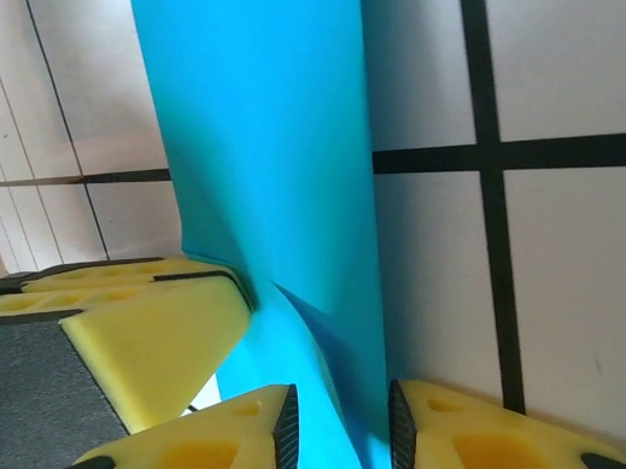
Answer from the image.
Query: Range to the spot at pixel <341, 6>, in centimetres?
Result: Maybe 7 cm.
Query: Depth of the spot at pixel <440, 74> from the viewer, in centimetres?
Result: Around 7 cm.
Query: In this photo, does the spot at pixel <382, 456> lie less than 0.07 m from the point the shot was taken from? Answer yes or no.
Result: no
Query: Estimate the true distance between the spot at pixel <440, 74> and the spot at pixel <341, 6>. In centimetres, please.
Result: approx 2 cm
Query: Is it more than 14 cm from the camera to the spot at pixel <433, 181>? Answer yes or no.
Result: no
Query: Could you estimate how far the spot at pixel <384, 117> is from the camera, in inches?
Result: Close to 3 in.
